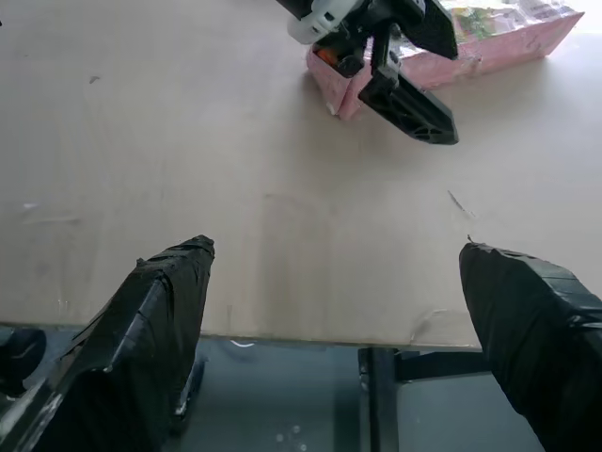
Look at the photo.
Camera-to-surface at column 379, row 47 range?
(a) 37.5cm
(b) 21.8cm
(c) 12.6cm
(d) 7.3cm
b
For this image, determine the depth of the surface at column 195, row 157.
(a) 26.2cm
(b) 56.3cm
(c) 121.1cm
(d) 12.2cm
a
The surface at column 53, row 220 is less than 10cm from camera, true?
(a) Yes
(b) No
b
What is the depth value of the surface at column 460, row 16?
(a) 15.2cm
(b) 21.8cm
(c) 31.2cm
c
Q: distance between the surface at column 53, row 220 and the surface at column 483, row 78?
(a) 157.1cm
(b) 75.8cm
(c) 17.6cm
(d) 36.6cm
d
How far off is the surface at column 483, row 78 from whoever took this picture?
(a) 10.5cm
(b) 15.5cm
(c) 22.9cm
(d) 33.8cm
d
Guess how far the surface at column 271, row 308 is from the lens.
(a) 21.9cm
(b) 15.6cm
a
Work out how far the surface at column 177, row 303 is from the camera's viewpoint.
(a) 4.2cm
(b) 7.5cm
b
